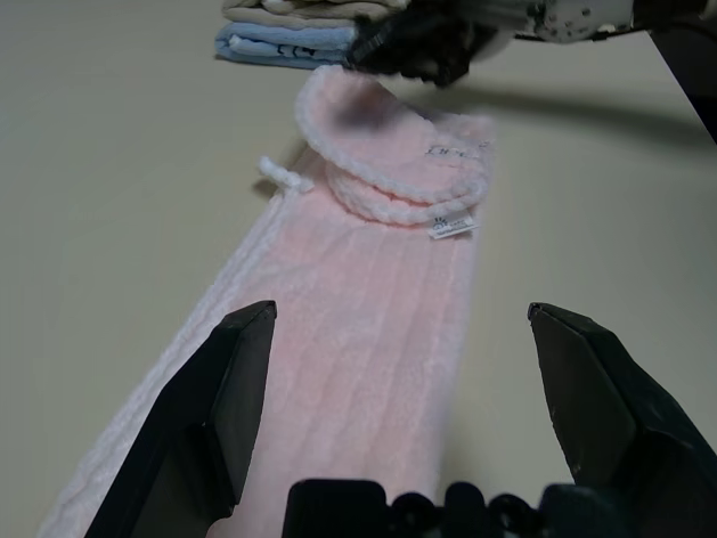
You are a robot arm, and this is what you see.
1. please estimate depth for point x=60, y=201
1: 15 centimetres 2: 30 centimetres
2
2. Estimate the camera's range to point x=163, y=507.
1: 3 centimetres 2: 7 centimetres
2
3. Give the depth of point x=617, y=209 relative to the camera.
1: 29 centimetres 2: 19 centimetres
1
